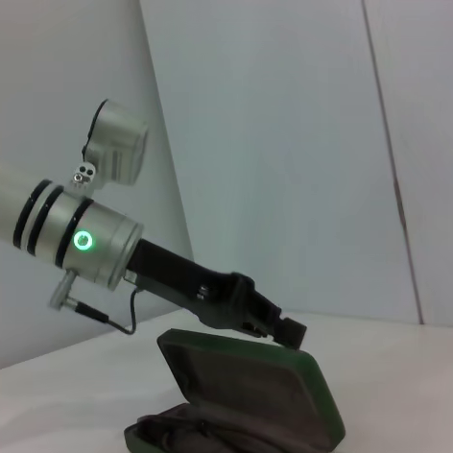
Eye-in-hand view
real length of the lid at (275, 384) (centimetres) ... 14.1
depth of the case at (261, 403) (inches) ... 15.9
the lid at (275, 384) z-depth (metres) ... 0.383
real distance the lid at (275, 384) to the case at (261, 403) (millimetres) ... 29
